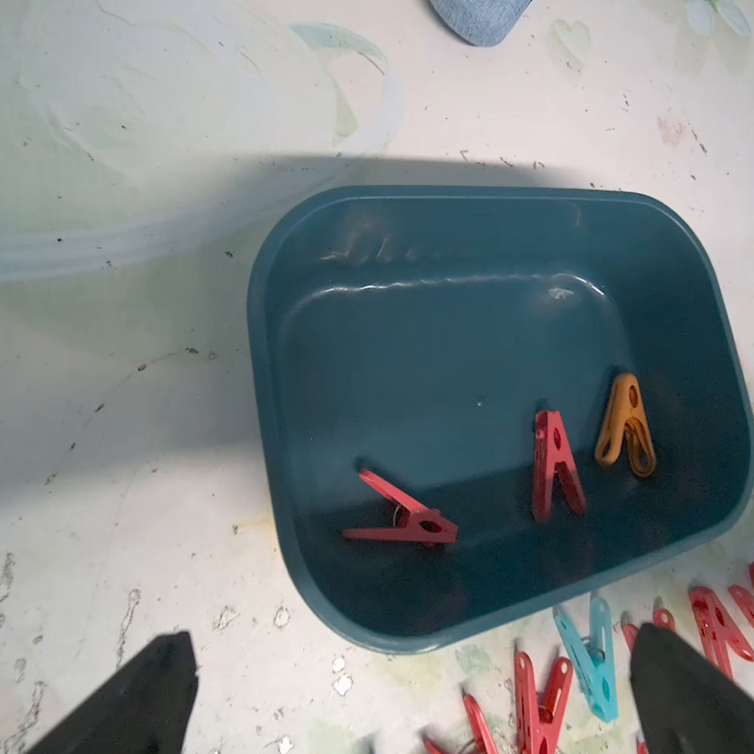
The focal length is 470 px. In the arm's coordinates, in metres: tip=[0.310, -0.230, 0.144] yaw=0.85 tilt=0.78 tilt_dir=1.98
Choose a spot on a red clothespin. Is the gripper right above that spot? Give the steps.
Red clothespin: pixel (419, 524)
Where the gripper would land: (298, 549)
Gap right in the image ≈ 0.054 m
Gap up in the image ≈ 0.009 m
Image right, in the arm's axes = (cos(yaw), sin(yaw)) = (cos(0.85), sin(0.85)) = (0.660, 0.751)
Image up, in the arm's axes = (-sin(yaw), cos(yaw)) = (-0.751, 0.660)
Move = gap right · image right + gap up · image up = 0.054 · (0.660, 0.751) + 0.009 · (-0.751, 0.660) = (0.029, 0.046) m
Goal = tip + move = (0.310, -0.230) + (0.029, 0.046) = (0.339, -0.184) m
Distance to move = √(0.029² + 0.046²) = 0.054 m
Lined up (within 0.02 m)? 0.054 ≥ 0.02, so no
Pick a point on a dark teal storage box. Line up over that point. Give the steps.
Dark teal storage box: pixel (451, 309)
Where the gripper would land: (298, 549)
Gap right in the image ≈ 0.077 m
Gap up in the image ≈ 0.115 m
Image right, in the arm's axes = (cos(yaw), sin(yaw)) = (cos(0.85), sin(0.85)) = (0.660, 0.751)
Image up, in the arm's axes = (-sin(yaw), cos(yaw)) = (-0.751, 0.660)
Move = gap right · image right + gap up · image up = 0.077 · (0.660, 0.751) + 0.115 · (-0.751, 0.660) = (-0.036, 0.134) m
Goal = tip + move = (0.310, -0.230) + (-0.036, 0.134) = (0.274, -0.096) m
Distance to move = √((-0.036)² + 0.134²) = 0.139 m
Lined up already (within 0.02 m)? 0.139 ≥ 0.02, so no
